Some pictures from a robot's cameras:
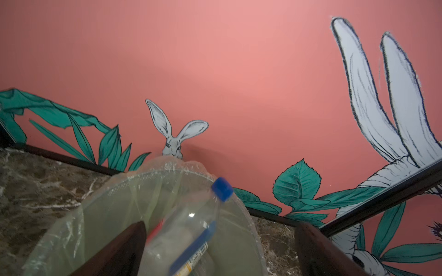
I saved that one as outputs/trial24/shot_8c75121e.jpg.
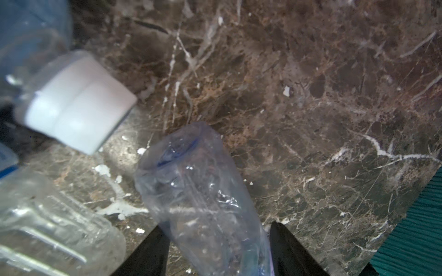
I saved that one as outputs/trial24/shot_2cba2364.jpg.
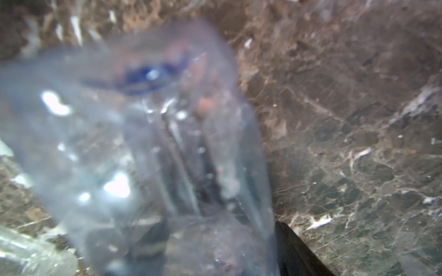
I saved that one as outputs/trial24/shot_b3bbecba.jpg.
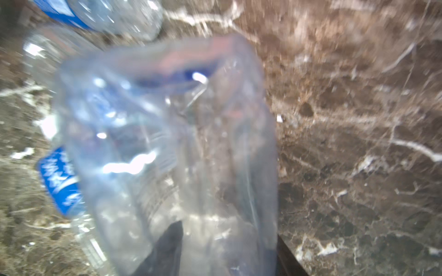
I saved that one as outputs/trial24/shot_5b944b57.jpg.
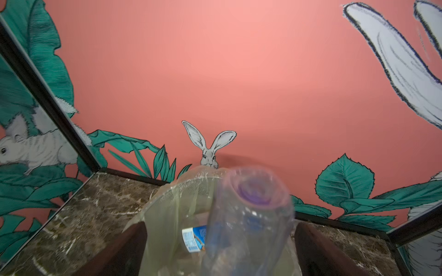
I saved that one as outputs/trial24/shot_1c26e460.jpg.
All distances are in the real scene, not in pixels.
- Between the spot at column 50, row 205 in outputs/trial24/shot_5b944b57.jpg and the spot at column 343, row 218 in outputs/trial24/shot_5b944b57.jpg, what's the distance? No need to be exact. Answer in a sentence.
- Between the spot at column 50, row 205 in outputs/trial24/shot_5b944b57.jpg and the spot at column 343, row 218 in outputs/trial24/shot_5b944b57.jpg, the distance is 34 cm.
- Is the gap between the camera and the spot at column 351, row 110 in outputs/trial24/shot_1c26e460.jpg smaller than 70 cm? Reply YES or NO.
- YES
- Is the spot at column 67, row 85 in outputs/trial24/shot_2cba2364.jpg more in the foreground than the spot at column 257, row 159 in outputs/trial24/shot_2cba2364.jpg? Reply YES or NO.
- YES
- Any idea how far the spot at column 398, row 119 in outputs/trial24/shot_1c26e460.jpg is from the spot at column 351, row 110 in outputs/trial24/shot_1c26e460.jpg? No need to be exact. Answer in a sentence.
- The distance from the spot at column 398, row 119 in outputs/trial24/shot_1c26e460.jpg to the spot at column 351, row 110 in outputs/trial24/shot_1c26e460.jpg is 9 cm.
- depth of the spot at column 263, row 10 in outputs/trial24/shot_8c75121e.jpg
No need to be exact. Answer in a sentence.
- Relative to the camera, the spot at column 263, row 10 in outputs/trial24/shot_8c75121e.jpg sits at a depth of 27 cm.
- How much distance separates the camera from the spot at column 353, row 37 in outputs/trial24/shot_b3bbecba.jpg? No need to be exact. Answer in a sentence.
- The spot at column 353, row 37 in outputs/trial24/shot_b3bbecba.jpg sits 7 cm from the camera.
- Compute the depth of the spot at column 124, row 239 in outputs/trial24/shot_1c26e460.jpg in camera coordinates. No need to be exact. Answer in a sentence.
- The z-distance from the camera to the spot at column 124, row 239 in outputs/trial24/shot_1c26e460.jpg is 8 cm.
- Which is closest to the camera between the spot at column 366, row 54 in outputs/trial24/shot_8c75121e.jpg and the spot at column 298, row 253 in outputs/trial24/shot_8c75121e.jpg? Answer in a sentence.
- Of the spot at column 366, row 54 in outputs/trial24/shot_8c75121e.jpg and the spot at column 298, row 253 in outputs/trial24/shot_8c75121e.jpg, the one in front from the camera's view is the spot at column 298, row 253 in outputs/trial24/shot_8c75121e.jpg.
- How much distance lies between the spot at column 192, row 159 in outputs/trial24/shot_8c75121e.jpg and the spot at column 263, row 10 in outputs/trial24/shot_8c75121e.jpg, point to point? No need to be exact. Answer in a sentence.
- The real-world distance between the spot at column 192, row 159 in outputs/trial24/shot_8c75121e.jpg and the spot at column 263, row 10 in outputs/trial24/shot_8c75121e.jpg is approximately 39 cm.
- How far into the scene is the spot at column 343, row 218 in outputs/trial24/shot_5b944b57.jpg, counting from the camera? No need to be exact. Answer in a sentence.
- The spot at column 343, row 218 in outputs/trial24/shot_5b944b57.jpg appears at a camera distance of 16 cm.
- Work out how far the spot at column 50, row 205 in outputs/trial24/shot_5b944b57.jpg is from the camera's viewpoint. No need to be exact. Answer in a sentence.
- The distance between the lens and the spot at column 50, row 205 in outputs/trial24/shot_5b944b57.jpg is 19 cm.
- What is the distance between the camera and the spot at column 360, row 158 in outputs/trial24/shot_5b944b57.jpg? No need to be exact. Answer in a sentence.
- The spot at column 360, row 158 in outputs/trial24/shot_5b944b57.jpg is at a depth of 16 cm.
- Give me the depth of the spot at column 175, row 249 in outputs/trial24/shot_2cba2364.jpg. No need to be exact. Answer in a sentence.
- In camera coordinates, the spot at column 175, row 249 in outputs/trial24/shot_2cba2364.jpg has a depth of 14 cm.
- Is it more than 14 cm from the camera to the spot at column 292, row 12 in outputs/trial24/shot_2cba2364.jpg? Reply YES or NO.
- NO
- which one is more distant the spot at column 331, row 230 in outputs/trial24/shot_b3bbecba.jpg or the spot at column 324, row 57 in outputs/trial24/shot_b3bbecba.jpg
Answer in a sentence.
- In terms of distance to the camera, between the spot at column 331, row 230 in outputs/trial24/shot_b3bbecba.jpg and the spot at column 324, row 57 in outputs/trial24/shot_b3bbecba.jpg the larger belongs to the spot at column 331, row 230 in outputs/trial24/shot_b3bbecba.jpg.
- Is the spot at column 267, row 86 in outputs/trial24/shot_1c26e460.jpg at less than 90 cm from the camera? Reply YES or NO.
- YES
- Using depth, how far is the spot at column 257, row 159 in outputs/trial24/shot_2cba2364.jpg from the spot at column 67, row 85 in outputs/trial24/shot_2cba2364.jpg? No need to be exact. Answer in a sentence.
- Measured point to point, the spot at column 257, row 159 in outputs/trial24/shot_2cba2364.jpg and the spot at column 67, row 85 in outputs/trial24/shot_2cba2364.jpg are 12 cm apart.
